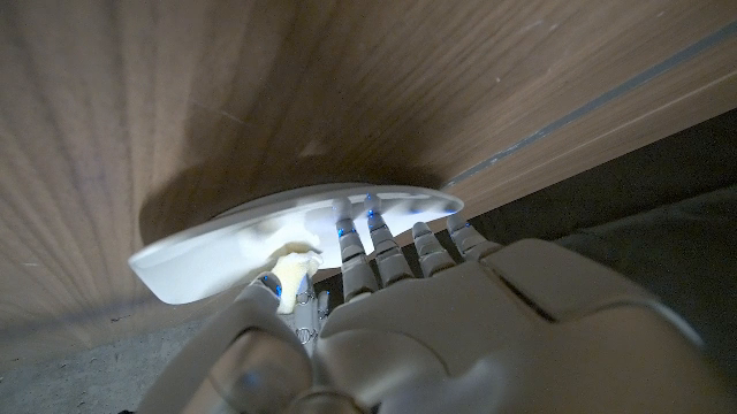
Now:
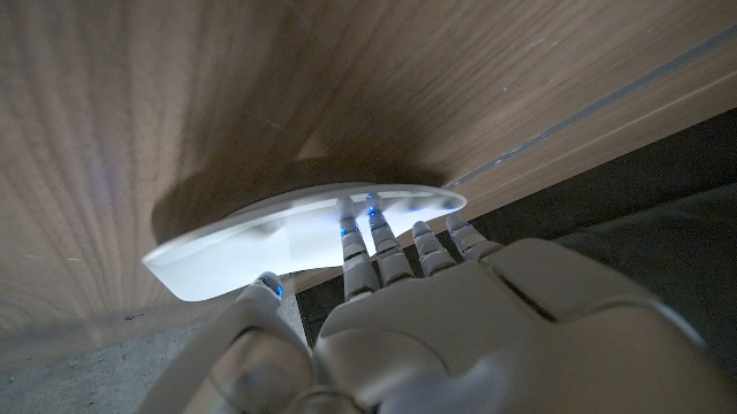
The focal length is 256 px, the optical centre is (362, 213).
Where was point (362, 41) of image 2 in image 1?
[323, 17]
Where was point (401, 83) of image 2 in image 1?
[377, 70]
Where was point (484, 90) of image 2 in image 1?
[474, 80]
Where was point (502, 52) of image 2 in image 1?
[494, 35]
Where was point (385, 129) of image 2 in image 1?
[365, 124]
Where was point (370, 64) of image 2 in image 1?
[337, 47]
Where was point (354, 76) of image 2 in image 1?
[319, 60]
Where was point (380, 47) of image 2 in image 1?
[347, 25]
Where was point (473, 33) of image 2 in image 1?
[459, 11]
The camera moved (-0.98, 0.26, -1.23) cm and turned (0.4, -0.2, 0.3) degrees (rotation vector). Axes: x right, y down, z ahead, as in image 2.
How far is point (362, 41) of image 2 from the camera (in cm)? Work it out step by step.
Same point in image 1: (323, 17)
Lens distortion: small, but non-square pixels can throw off triangulation
Estimated depth ~ 7.8 cm
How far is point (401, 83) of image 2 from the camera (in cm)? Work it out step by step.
Same point in image 1: (377, 70)
Lens distortion: small, but non-square pixels can throw off triangulation
Estimated depth ~ 9.9 cm
